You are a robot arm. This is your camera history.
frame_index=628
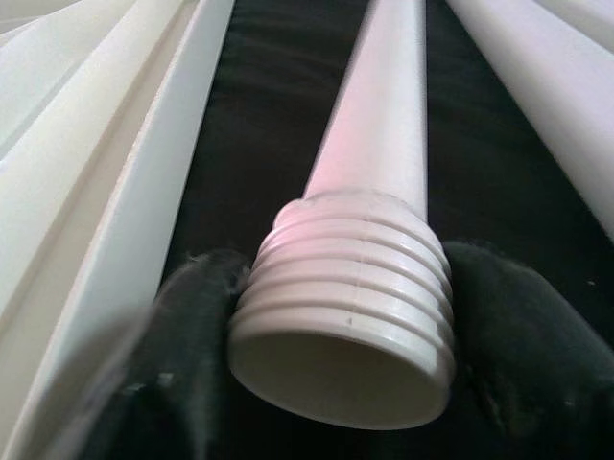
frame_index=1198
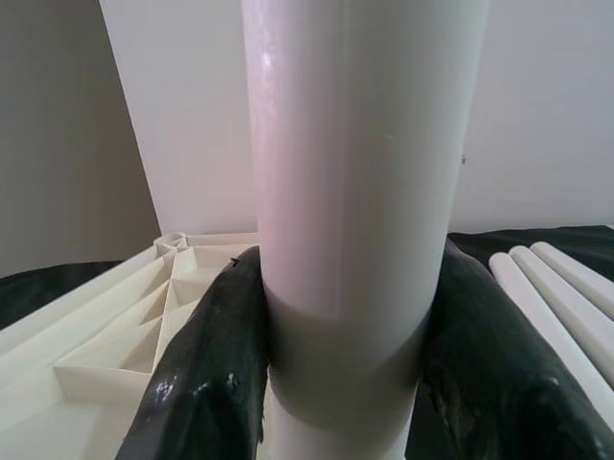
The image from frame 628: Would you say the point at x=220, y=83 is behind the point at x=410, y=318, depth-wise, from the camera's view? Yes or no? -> Yes
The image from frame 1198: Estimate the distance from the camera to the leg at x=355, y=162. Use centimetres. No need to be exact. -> 6 cm
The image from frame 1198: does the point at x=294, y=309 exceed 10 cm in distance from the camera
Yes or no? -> No
